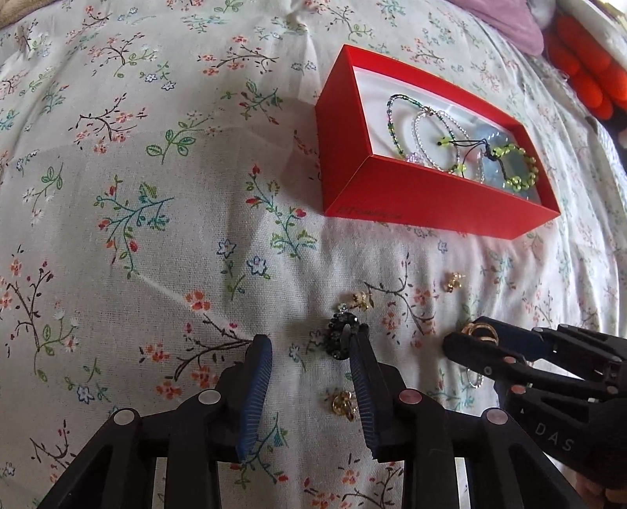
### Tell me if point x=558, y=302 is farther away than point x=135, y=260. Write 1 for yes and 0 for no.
1

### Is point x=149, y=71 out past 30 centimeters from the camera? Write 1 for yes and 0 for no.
0

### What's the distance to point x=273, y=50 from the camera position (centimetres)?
18 centimeters.

